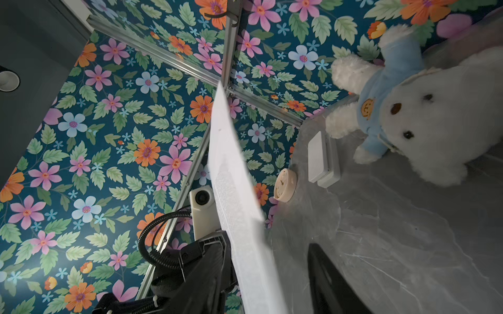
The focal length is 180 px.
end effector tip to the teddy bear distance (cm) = 25.3
